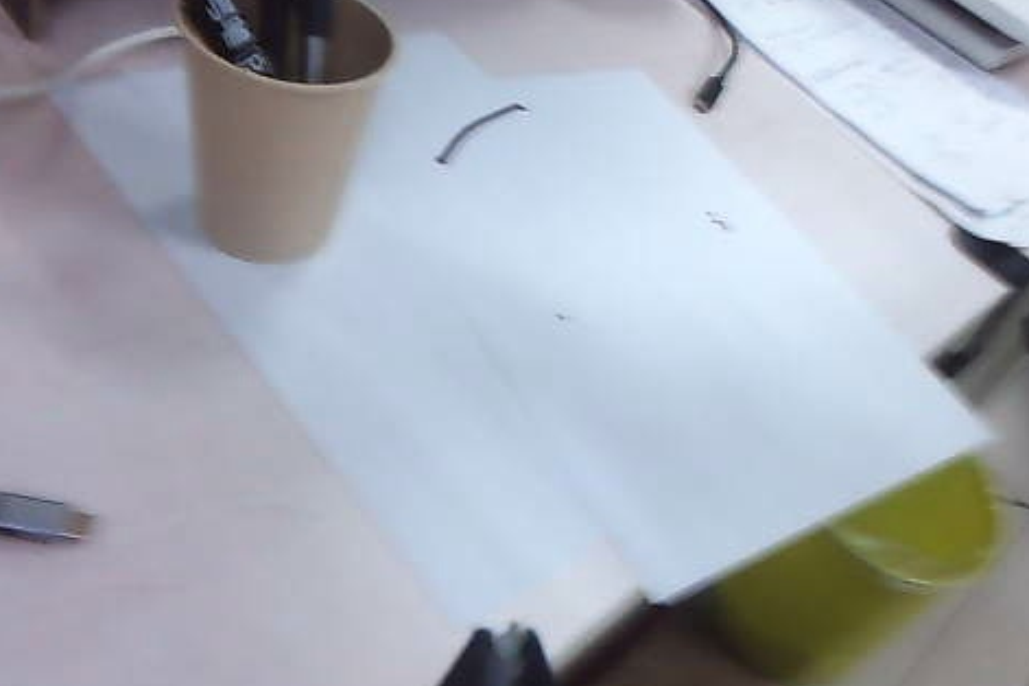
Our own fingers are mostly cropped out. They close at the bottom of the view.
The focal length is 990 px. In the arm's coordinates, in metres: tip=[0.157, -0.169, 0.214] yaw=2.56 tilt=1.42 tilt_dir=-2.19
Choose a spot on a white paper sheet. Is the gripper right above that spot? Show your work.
White paper sheet: pixel (612, 306)
Spot straight below the gripper: below the picture
Gap right in the picture: about 0.067 m
Gap up in the picture: about 0.288 m
Picture right, in the arm's axes = (cos(yaw), sin(yaw)) = (cos(2.56), sin(2.56)) = (-0.836, 0.549)
Picture up, in the arm's axes = (-sin(yaw), cos(yaw)) = (-0.549, -0.836)
Move = gap right * picture right + gap up * picture up = 0.067 * (-0.836, 0.549) + 0.288 * (-0.549, -0.836) = (-0.214, -0.204) m
New position = tip + move = (0.157, -0.169) + (-0.214, -0.204) = (-0.057, -0.373) m
Distance to move = sqrt((-0.214)^2 + (-0.204)^2) = 0.296 m
Lined up (within 0.02 m)? 0.296 >= 0.02, so no
